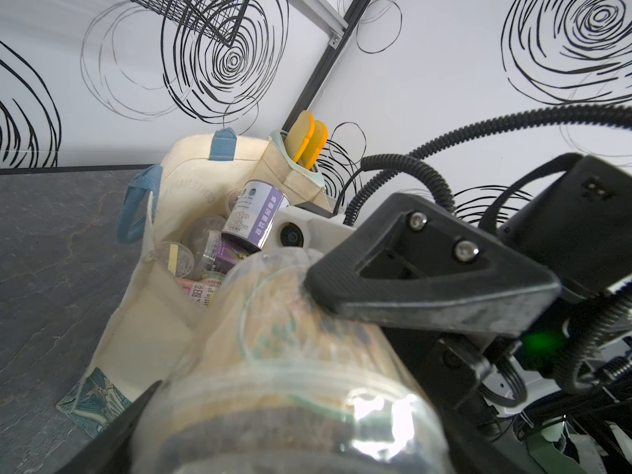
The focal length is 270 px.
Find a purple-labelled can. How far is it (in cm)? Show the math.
Position in the image: (261, 200)
Opposite edges: (237, 244), (272, 185)
Span in the image = sqrt((272 - 237)**2 + (244 - 185)**2) = 69 px
Actual span ~ 8.8 cm
Distance from the camera = focal length * actual span / span in the image = 270 * 8.8 / 69 = 34.4 cm
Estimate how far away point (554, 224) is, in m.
0.140
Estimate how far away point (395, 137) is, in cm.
74.0
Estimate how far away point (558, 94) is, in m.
0.554
